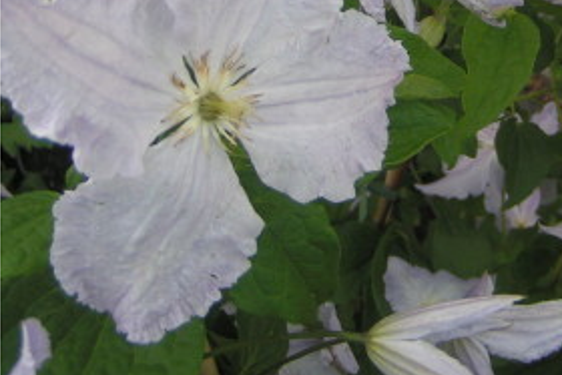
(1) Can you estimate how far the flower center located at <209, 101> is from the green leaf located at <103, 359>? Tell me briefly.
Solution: Just about 0.08 m.
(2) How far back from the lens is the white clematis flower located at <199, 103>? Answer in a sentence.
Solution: The white clematis flower located at <199, 103> sits about 0.44 m away.
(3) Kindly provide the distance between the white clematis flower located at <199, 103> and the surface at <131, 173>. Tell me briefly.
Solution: roughly 0.03 m
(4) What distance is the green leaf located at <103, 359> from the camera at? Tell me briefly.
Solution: Somewhere near 0.45 m.
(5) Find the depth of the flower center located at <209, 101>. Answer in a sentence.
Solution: I'd say 0.44 m.
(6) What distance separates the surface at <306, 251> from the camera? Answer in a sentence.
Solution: The surface at <306, 251> sits about 0.48 m away.
